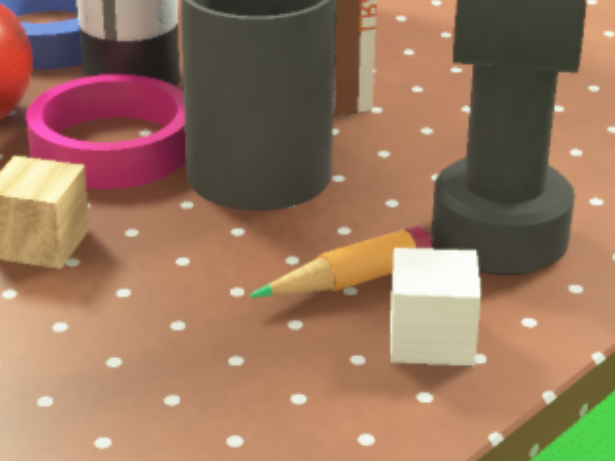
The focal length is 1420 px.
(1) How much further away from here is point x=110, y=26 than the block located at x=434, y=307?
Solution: 20.9 centimetres
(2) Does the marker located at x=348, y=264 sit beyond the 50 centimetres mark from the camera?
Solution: yes
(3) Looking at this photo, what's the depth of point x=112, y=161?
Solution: 75.6 centimetres
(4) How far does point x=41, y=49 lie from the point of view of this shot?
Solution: 88.3 centimetres
